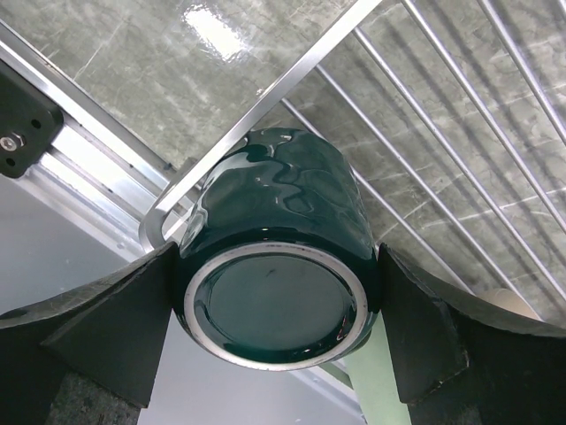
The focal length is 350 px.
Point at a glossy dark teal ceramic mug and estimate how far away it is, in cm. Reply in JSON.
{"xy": [278, 288], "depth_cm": 12.6}
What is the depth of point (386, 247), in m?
0.14
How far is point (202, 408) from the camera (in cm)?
41.1
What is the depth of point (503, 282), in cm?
29.0
